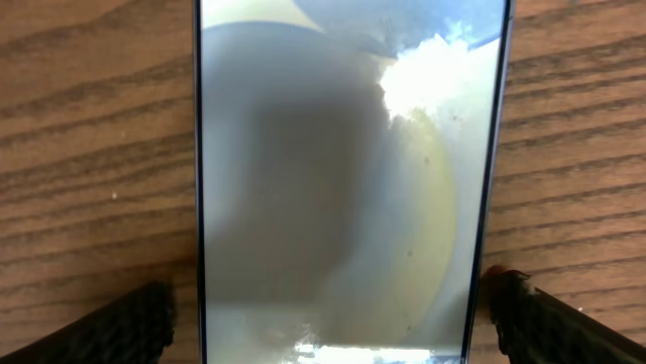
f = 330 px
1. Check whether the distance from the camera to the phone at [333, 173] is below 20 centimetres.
Yes
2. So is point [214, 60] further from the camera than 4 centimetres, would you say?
Yes
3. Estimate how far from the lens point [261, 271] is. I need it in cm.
8.8 centimetres
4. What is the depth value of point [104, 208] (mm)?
93 millimetres
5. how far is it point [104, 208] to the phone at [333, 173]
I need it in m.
0.066 metres
